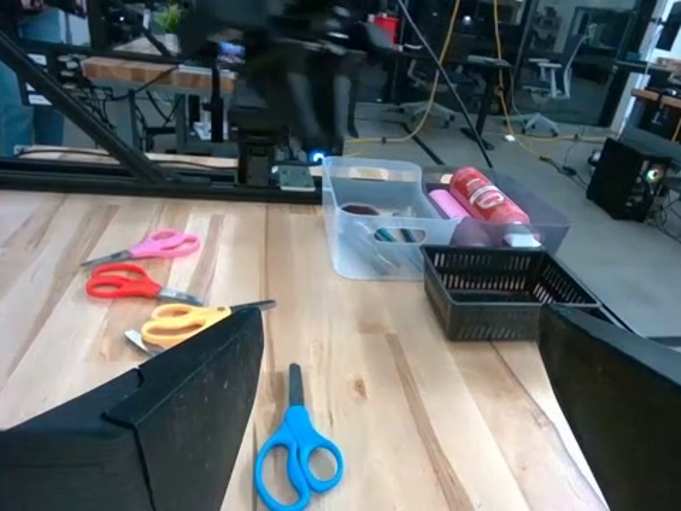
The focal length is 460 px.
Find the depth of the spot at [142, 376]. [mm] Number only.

74

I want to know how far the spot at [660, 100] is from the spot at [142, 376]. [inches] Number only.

159.6

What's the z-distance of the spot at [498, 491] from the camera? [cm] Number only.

30.3

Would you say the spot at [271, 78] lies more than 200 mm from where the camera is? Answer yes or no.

yes

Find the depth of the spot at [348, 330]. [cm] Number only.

44.0

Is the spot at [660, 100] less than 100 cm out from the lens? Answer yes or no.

no

